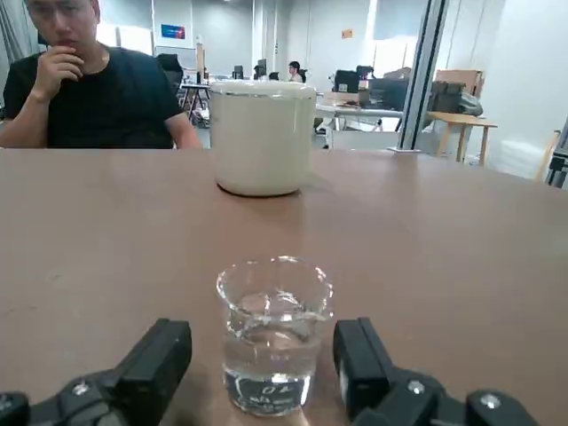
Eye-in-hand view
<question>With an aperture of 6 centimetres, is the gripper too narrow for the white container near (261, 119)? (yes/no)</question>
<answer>yes</answer>
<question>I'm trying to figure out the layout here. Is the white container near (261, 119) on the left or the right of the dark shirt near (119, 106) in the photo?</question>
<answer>right</answer>
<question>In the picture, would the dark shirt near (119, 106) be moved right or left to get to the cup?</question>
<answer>right</answer>
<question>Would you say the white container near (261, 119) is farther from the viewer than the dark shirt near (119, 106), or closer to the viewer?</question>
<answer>closer</answer>
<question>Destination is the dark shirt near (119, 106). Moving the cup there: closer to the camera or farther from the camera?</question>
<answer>farther</answer>
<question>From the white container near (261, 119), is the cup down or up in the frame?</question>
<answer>down</answer>
